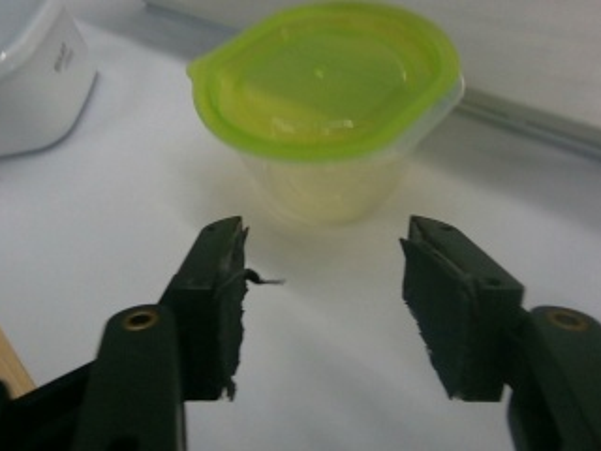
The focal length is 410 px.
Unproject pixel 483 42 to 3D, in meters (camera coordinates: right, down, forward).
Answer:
(0.105, -0.106, 0.236)

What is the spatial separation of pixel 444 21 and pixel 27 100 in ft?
0.85

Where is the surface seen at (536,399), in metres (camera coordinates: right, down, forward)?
(0.036, 0.027, 0.063)

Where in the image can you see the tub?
(329,113)

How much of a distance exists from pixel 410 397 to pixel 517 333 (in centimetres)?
9.2

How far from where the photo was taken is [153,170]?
0.24m

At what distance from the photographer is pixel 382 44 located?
0.601 ft

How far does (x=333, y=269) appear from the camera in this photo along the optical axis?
0.605 feet

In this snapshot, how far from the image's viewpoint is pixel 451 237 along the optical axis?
0.09 metres

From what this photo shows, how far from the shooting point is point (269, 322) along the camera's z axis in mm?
175

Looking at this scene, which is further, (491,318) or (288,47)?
(288,47)

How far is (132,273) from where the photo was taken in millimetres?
201

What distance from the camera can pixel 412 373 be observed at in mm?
155

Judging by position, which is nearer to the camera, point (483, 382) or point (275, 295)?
point (483, 382)

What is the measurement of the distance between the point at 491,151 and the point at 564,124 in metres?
0.03

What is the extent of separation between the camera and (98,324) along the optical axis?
18.8cm

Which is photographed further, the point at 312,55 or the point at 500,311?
the point at 312,55

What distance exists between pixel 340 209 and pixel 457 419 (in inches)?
4.01
